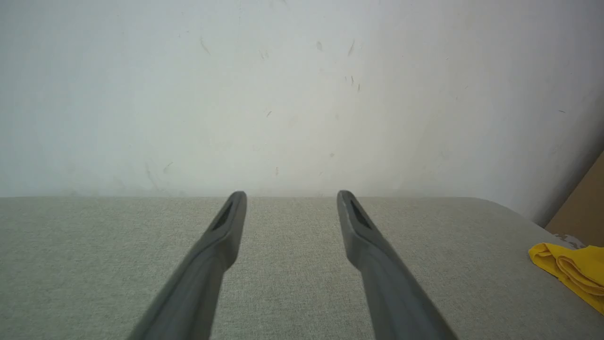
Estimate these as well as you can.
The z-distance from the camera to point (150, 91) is 41.8 cm.
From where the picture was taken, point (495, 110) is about 58.7 cm away.
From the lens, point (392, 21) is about 44.7 cm away.
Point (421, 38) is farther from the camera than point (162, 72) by 6.4 cm.
